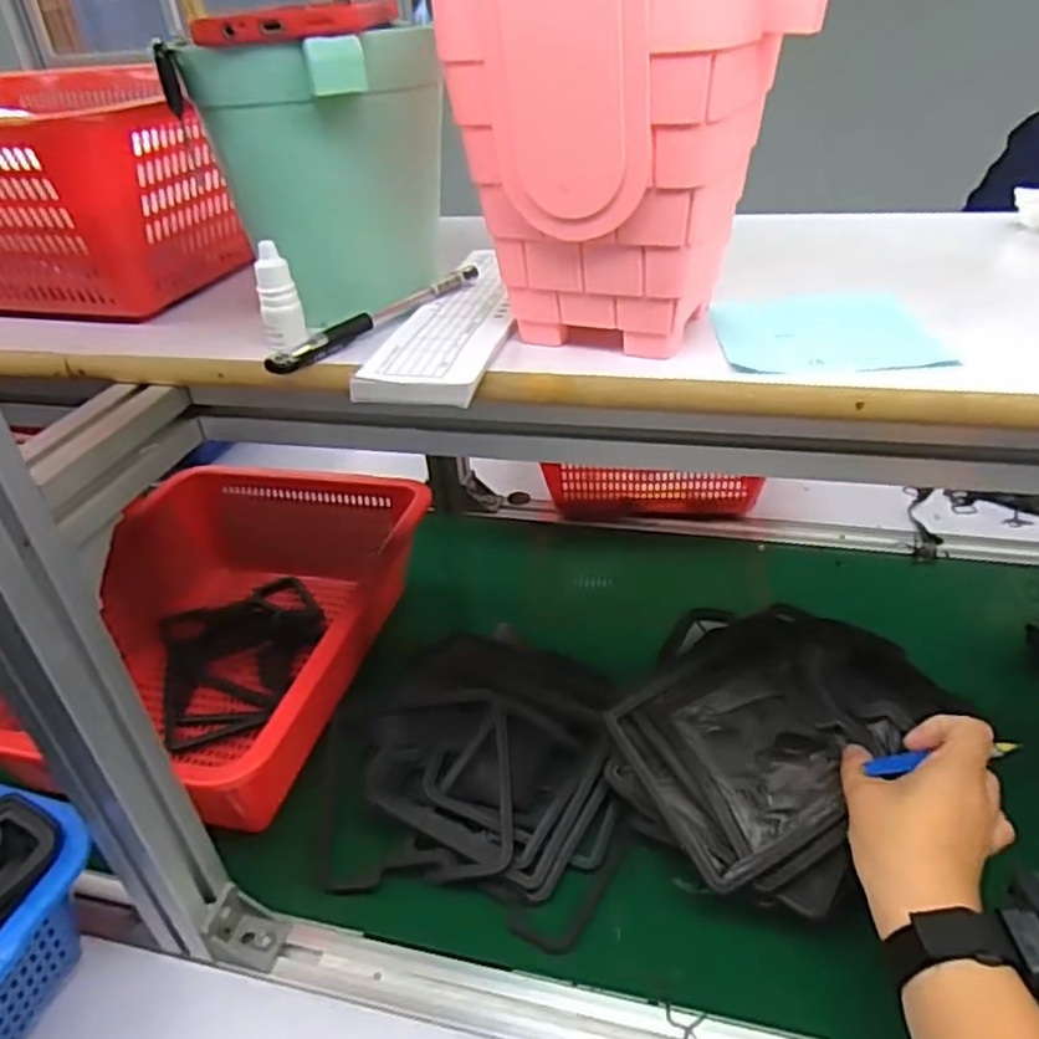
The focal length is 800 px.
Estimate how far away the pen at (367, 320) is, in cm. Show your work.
Opposite edges: (268, 371), (478, 268)
Actual size across the view ≈ 13.2 cm
Size in pixels = √((478 − 268)² + (371 − 268)²) = 234 px
Depth = focal length × actual size ÷ size in pixels = 800 × 13.2 ÷ 234 = 45.1 cm
